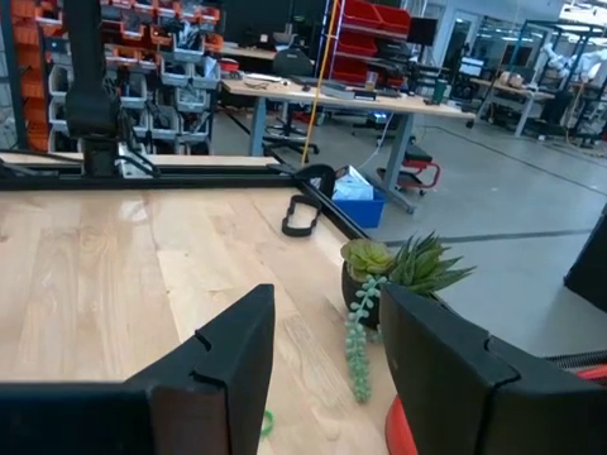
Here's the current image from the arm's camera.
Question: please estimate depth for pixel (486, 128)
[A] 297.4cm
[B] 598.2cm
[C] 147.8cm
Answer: [B] 598.2cm

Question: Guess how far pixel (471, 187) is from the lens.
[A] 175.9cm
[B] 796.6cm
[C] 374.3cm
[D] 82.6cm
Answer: [C] 374.3cm

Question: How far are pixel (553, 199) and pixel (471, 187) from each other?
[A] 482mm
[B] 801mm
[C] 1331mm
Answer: [B] 801mm

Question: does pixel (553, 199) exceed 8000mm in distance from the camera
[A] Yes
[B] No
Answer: [B] No

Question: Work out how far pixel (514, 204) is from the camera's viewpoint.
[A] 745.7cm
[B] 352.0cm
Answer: [B] 352.0cm

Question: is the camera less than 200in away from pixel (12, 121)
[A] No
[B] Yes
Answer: [B] Yes

